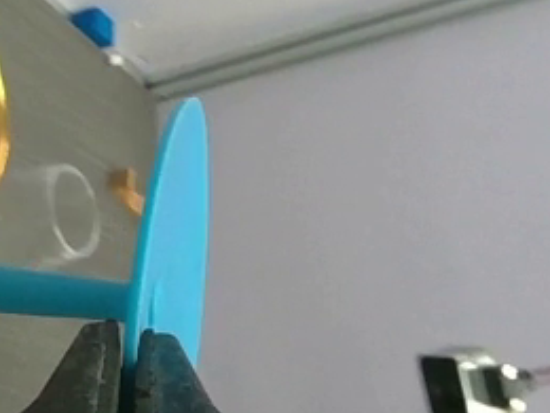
Find which of pixel (479,318) and pixel (56,193) lies farther from the camera. Pixel (479,318) is further away.
Find which of pixel (322,90) and pixel (529,384) lies farther from the camera. Pixel (322,90) is further away.
Please give distance of pixel (117,109) from pixel (502,306). Report lengths in inches. About 18.4 in apart.
Depth reading at pixel (367,202) in inches? Somewhere near 41.3 in.
Find the distance between pixel (56,193) and pixel (367,202). Report lengths in inches. About 21.3 in.
What's the depth to pixel (117,109) in inches? Depth: 41.2 in.
